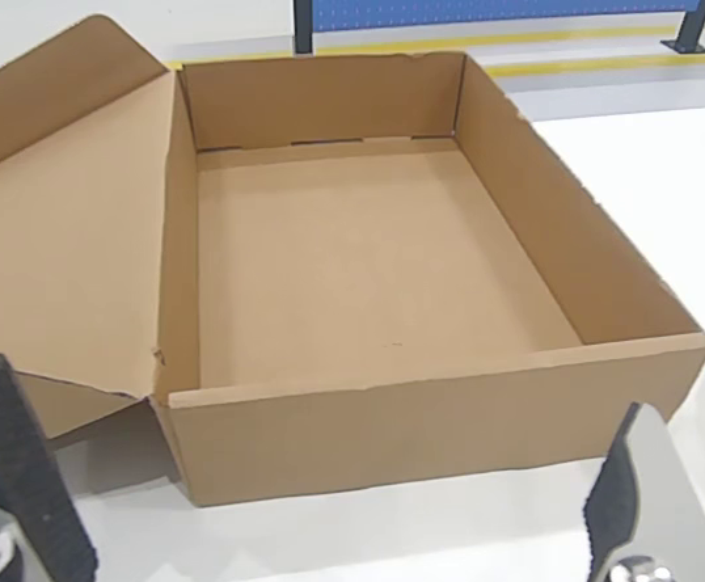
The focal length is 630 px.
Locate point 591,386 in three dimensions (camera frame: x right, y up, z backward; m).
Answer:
(0.095, -0.038, -0.254)

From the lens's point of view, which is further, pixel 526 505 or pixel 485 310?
pixel 485 310

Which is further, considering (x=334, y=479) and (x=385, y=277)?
(x=385, y=277)

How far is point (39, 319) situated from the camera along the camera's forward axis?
29.2 centimetres

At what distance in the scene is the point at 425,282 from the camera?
15.22 inches

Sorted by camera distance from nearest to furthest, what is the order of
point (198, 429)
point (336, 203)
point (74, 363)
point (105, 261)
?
point (198, 429) < point (74, 363) < point (105, 261) < point (336, 203)

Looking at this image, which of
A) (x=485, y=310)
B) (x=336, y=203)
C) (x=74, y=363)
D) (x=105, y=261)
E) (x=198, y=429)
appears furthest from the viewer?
(x=336, y=203)

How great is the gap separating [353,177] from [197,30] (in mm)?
1693

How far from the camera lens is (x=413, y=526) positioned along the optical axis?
26.2 cm

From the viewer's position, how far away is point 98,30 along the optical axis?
0.43 metres

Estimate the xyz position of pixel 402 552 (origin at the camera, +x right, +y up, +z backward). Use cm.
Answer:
(2.2, -10.8, -25.2)

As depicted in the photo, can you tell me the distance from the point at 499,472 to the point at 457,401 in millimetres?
61

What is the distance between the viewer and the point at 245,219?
0.43m

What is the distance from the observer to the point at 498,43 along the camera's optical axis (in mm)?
2212

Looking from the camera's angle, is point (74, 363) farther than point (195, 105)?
No

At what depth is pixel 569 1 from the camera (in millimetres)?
2200

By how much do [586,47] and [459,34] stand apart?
441mm

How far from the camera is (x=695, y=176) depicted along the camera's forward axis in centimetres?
49.7

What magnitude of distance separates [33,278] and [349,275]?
0.593 feet

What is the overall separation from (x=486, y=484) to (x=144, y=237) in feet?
0.65

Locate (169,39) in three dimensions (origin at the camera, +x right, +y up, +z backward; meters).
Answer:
(-0.551, 0.755, -1.947)

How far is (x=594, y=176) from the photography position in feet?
1.62

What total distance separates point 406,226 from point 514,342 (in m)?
0.12
